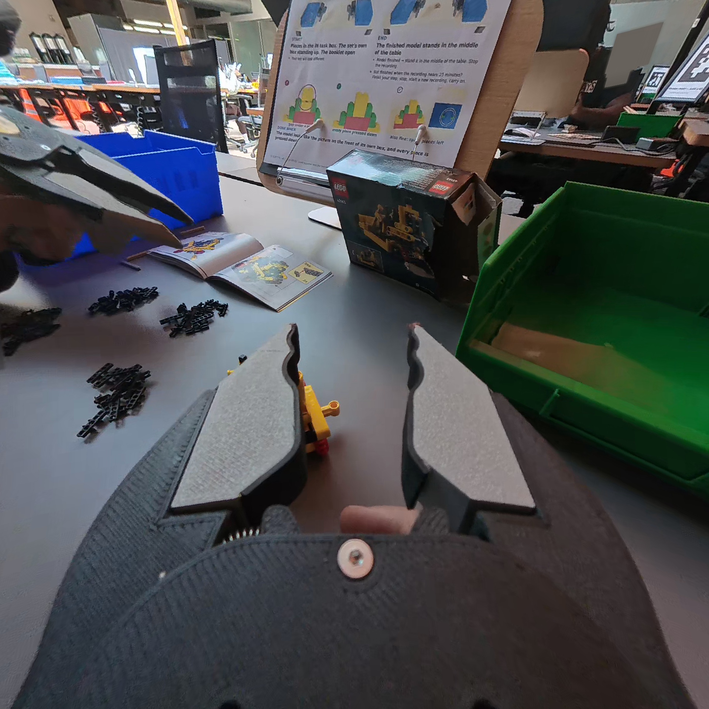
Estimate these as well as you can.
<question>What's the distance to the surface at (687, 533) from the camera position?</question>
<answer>16.6 cm</answer>
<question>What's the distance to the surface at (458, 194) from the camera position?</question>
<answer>24.5 cm</answer>
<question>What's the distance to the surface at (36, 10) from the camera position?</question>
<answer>477.5 cm</answer>
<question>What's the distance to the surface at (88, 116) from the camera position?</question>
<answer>397.8 cm</answer>
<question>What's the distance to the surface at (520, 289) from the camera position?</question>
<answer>31.2 cm</answer>
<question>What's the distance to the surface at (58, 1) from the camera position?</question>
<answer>491.6 cm</answer>
